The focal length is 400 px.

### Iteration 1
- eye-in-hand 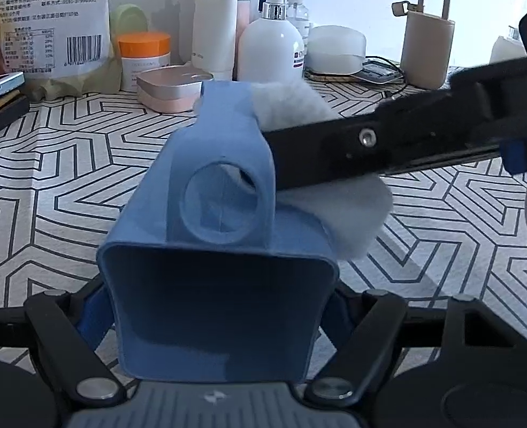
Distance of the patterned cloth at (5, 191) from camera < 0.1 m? No

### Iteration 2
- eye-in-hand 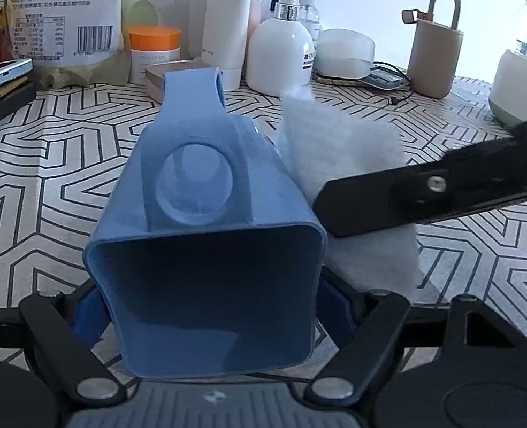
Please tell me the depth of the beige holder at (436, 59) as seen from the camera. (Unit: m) Approx. 0.507 m
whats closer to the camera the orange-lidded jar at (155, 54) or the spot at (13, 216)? The spot at (13, 216)
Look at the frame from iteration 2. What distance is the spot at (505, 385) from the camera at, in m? Approx. 0.060 m

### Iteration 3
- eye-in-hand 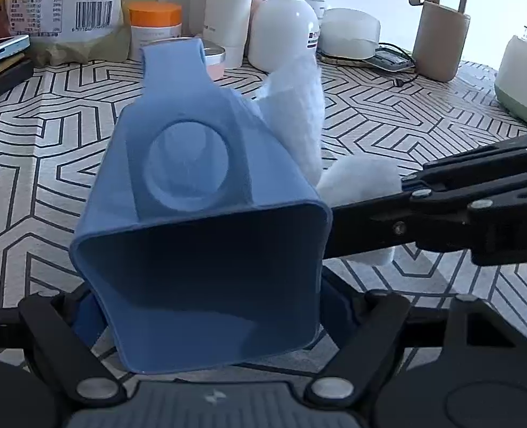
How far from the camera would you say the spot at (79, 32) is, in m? Approx. 0.335 m
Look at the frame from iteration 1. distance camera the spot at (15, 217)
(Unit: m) Approx. 0.214 m
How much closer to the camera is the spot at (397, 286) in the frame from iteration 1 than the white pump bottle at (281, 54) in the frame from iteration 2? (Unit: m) 0.201 m
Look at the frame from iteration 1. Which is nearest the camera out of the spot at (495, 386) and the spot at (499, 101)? The spot at (495, 386)
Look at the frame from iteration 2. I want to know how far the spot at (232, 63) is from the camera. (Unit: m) Approx. 0.408 m
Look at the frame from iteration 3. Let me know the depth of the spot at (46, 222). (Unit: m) Approx. 0.185 m
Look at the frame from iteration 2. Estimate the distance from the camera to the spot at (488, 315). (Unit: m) Approx. 0.083 m
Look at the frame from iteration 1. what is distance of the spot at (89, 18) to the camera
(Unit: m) Approx. 0.341 m
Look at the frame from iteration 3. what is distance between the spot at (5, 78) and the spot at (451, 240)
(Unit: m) Approx. 0.356 m
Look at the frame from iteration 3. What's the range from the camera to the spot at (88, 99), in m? Approx. 0.304 m
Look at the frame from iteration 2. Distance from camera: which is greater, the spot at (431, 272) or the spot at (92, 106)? The spot at (92, 106)
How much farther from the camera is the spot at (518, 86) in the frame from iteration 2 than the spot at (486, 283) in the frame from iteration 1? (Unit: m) 0.240 m
